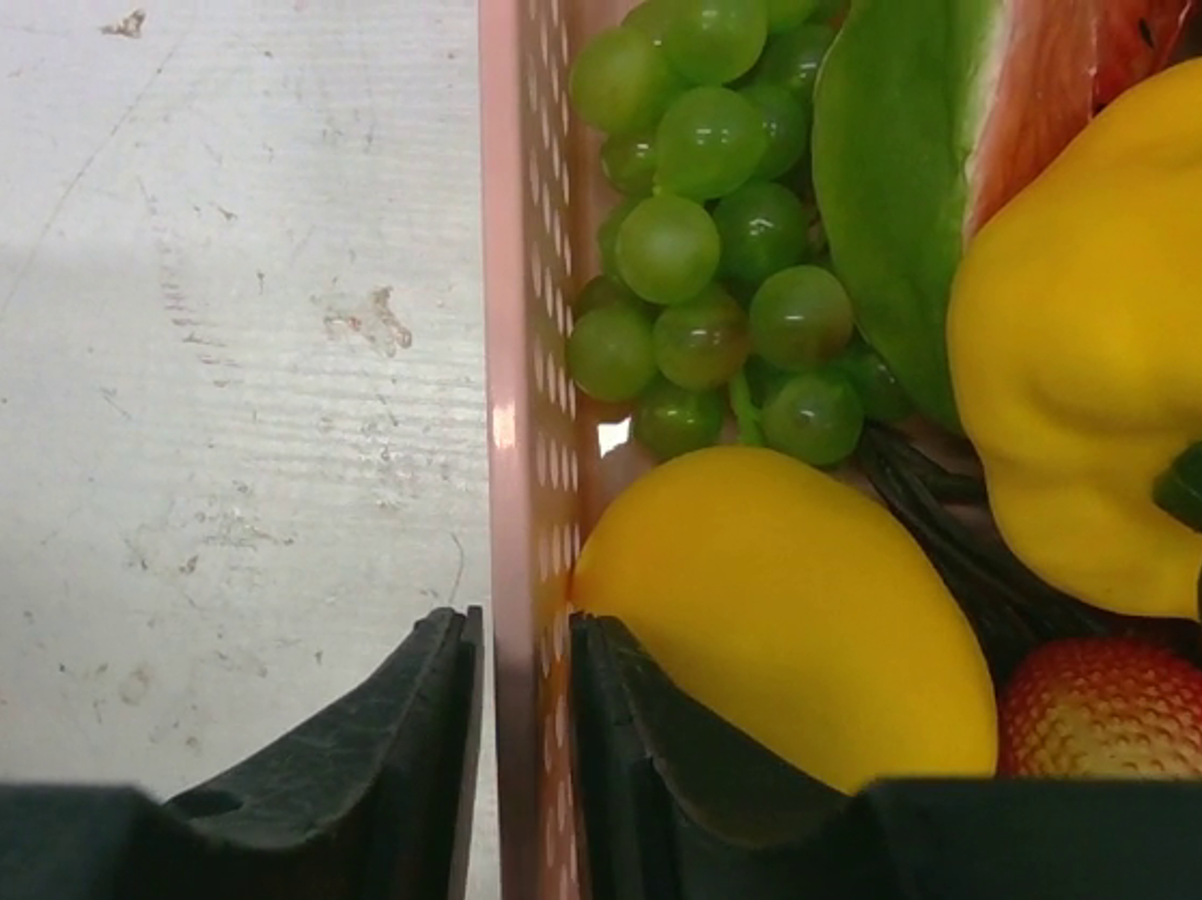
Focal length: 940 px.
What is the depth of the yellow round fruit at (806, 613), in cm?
14.7
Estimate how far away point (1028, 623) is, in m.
0.17
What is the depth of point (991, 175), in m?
0.14
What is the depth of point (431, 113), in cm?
21.9
